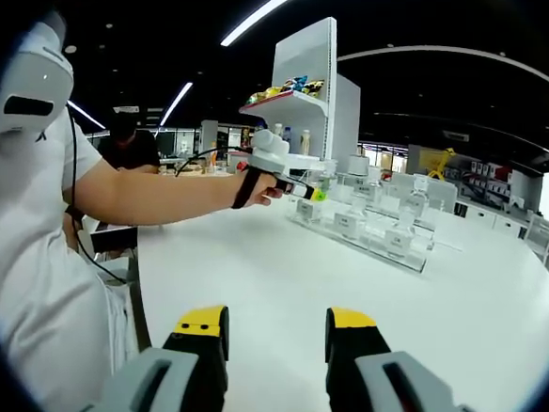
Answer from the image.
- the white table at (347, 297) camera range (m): 0.208
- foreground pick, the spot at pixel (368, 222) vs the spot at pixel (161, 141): spot at pixel (368, 222)
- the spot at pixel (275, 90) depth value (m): 1.192
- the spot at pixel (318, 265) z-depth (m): 0.281
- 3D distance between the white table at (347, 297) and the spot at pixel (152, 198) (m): 0.332
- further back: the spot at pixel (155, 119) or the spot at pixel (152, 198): spot at pixel (155, 119)
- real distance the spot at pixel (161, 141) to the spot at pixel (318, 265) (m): 7.062
